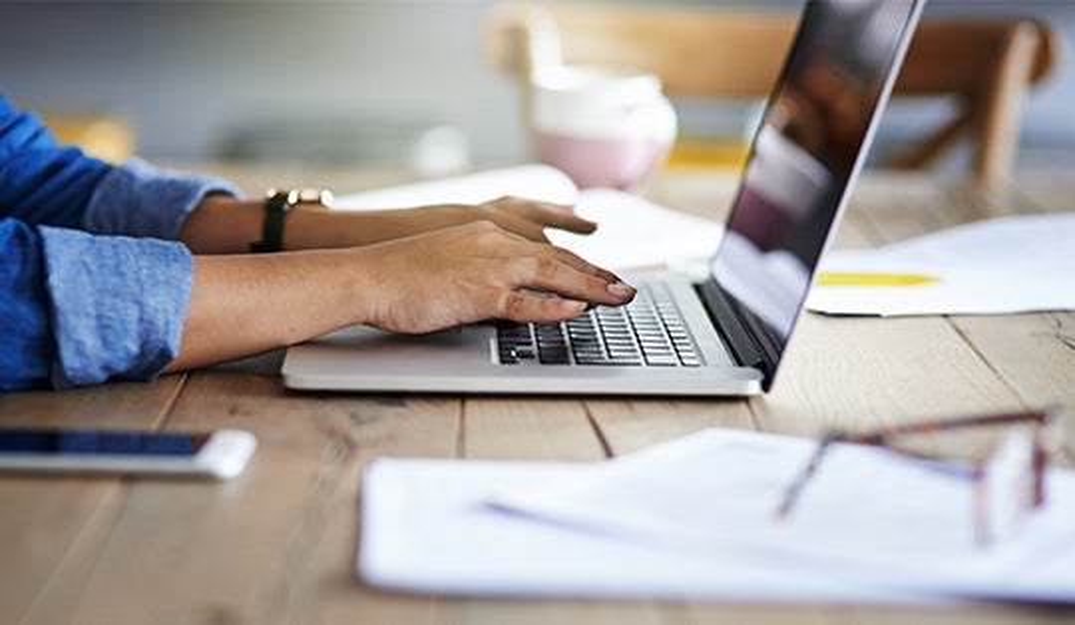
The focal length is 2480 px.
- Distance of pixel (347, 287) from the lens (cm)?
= 137.5
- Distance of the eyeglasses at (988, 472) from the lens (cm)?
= 112.7
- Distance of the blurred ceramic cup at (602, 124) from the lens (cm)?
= 190.2
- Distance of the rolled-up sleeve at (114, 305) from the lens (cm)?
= 131.8
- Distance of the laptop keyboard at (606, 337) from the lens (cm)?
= 141.9
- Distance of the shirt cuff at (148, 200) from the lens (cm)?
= 163.1
